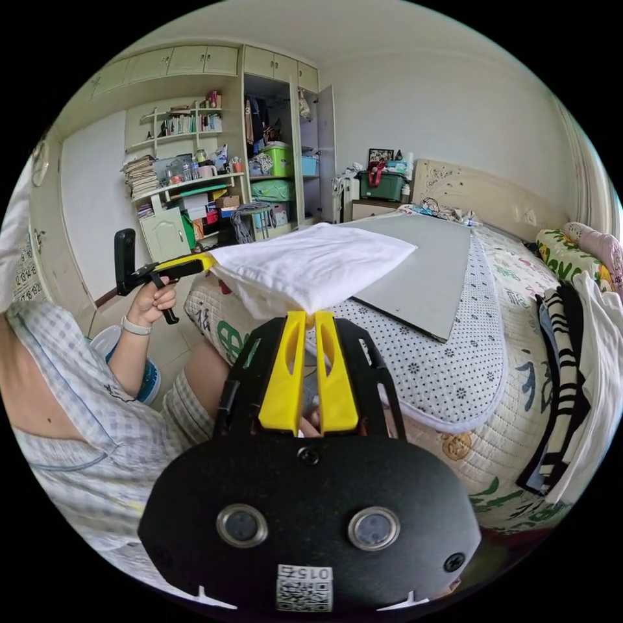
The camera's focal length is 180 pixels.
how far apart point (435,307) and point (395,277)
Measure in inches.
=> 4.2 inches
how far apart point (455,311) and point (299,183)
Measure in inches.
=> 122.7 inches
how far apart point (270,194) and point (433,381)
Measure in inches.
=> 122.0 inches
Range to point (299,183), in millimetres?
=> 2487 millimetres
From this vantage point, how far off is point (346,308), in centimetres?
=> 27.1 centimetres
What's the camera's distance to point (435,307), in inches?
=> 9.9 inches
